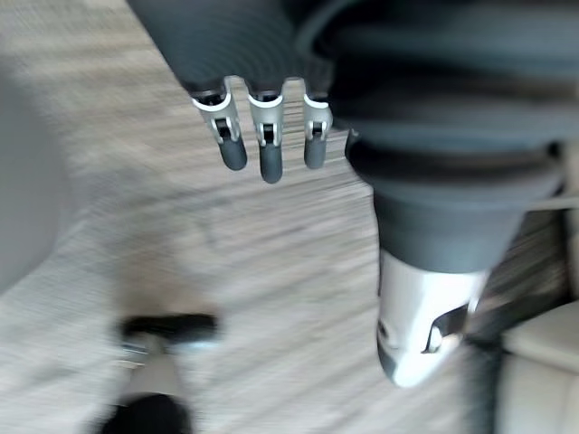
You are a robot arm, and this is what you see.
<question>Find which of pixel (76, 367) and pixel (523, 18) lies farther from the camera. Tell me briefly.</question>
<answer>pixel (76, 367)</answer>
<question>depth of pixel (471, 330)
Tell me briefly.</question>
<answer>I'd estimate 848mm.</answer>
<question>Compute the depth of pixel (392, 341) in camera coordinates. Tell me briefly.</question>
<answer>Pixel (392, 341) sits about 84mm away.</answer>
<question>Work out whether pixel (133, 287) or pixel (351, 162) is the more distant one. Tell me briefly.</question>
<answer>Pixel (133, 287), by depth.</answer>
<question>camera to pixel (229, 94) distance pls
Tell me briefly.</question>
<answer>About 123mm from the camera.</answer>
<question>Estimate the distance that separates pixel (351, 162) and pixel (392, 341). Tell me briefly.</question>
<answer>Around 57mm, point to point.</answer>
